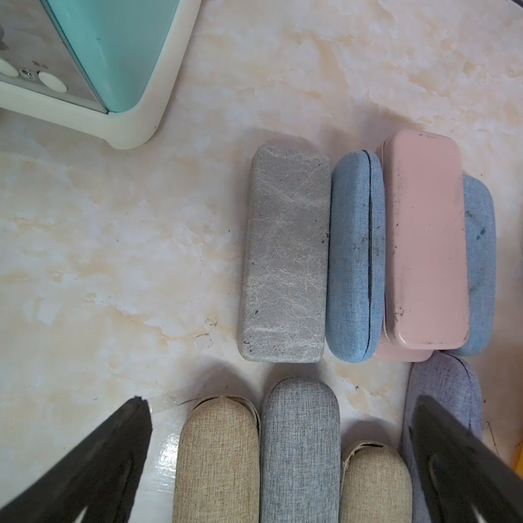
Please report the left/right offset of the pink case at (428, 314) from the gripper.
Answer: Right 11.3 cm.
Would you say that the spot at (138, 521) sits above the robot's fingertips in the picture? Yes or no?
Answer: No.
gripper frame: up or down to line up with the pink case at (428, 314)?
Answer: Down.
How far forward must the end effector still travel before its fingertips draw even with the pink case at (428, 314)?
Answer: 11.0 cm.
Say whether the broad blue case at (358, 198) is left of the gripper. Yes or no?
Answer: No.
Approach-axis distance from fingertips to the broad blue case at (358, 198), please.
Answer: 14.8 cm.
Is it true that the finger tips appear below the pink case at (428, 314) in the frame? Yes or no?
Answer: Yes.
